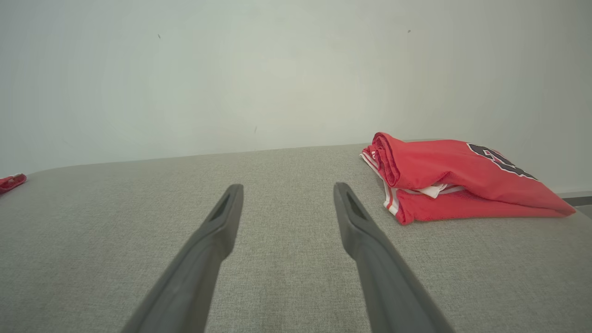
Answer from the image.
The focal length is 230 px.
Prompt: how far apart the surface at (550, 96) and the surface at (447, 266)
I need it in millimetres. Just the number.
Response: 685

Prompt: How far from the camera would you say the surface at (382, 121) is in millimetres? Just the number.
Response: 589

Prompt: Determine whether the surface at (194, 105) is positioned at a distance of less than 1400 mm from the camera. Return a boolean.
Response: True

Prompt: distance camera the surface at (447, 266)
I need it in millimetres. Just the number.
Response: 201

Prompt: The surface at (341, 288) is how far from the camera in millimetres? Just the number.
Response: 191

